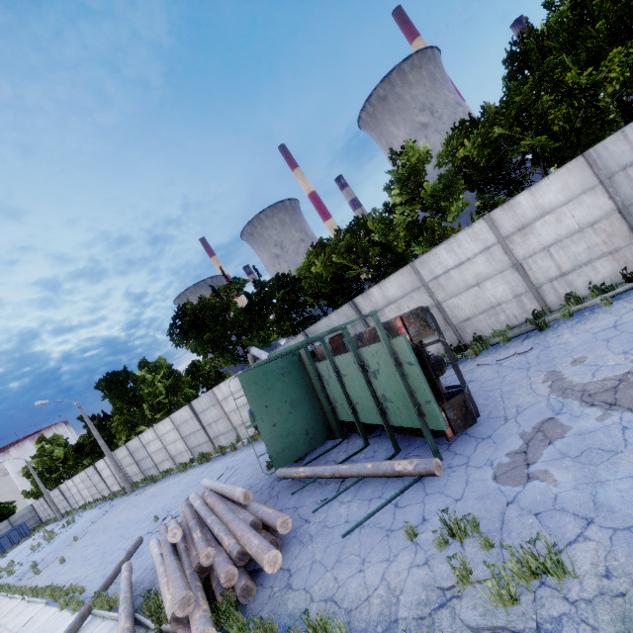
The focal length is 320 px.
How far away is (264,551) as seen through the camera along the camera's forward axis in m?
5.66

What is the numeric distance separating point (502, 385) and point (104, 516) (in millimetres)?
29090

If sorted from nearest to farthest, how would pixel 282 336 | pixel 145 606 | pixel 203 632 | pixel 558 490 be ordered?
pixel 558 490, pixel 203 632, pixel 145 606, pixel 282 336

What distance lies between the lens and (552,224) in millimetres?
9453

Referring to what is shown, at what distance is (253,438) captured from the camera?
1753 centimetres

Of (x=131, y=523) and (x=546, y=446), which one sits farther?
(x=131, y=523)

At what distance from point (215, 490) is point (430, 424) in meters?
8.14

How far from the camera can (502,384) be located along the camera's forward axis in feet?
25.7

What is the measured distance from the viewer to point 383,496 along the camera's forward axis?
653 centimetres

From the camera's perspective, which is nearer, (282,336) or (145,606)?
(145,606)

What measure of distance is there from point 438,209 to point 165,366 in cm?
2442

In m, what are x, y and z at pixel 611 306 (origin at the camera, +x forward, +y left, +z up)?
(8.23, -7.67, 0.27)

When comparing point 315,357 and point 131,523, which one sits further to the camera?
point 131,523

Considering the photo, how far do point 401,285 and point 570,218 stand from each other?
17.5 feet

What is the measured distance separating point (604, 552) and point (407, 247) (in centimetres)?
1316

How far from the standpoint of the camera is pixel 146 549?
1182cm

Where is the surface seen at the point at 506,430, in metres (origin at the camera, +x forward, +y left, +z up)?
(6.15, -3.70, -2.22)

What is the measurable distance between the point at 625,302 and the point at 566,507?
6653 millimetres

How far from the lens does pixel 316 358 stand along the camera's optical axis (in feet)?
35.7

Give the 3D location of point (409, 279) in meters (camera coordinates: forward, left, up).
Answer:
(11.91, -3.52, 1.40)

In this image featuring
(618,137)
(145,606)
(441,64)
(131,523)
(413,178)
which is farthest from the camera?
(441,64)

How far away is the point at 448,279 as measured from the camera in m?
11.2

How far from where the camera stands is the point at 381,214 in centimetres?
1566
